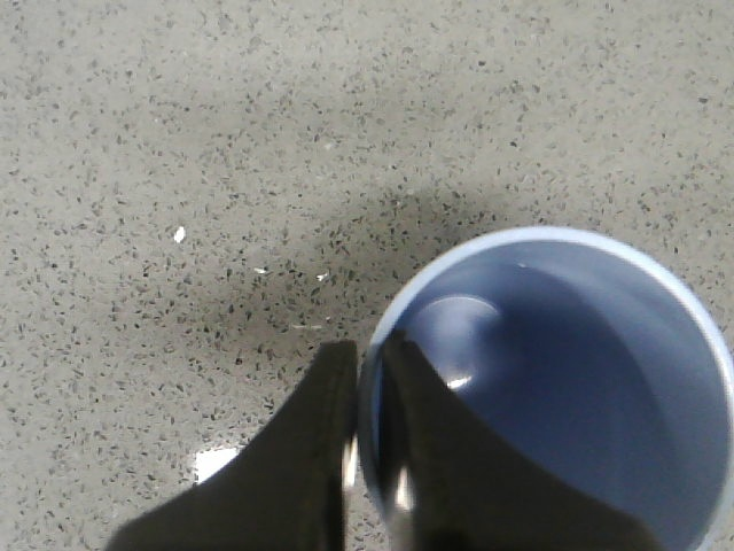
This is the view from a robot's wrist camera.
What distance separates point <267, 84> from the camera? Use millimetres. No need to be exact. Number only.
227

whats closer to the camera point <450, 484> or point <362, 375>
point <450, 484>

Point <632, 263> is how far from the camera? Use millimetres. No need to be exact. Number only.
121

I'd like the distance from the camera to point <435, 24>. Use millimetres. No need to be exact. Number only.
232

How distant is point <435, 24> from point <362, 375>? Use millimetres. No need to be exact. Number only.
174

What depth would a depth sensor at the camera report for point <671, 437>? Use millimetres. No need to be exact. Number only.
126

